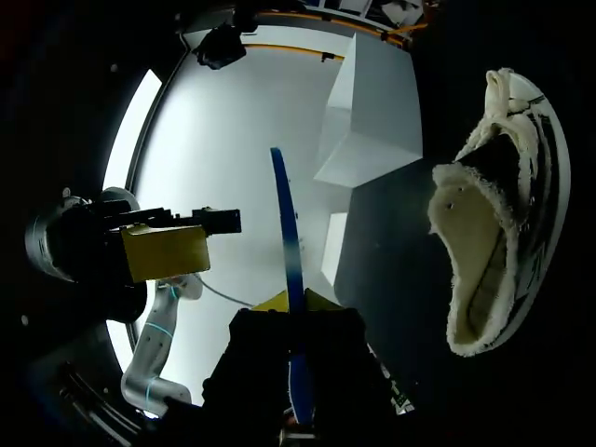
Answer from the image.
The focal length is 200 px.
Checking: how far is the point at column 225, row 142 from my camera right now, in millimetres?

around 1444 mm

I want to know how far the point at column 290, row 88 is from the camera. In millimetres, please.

around 1435 mm

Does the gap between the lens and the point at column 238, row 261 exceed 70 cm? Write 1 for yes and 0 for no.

1

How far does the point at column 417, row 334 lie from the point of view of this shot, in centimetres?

around 21.1 cm

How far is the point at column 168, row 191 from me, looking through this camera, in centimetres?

around 140.7 cm

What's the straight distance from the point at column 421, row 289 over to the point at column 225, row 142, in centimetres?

around 161.7 cm

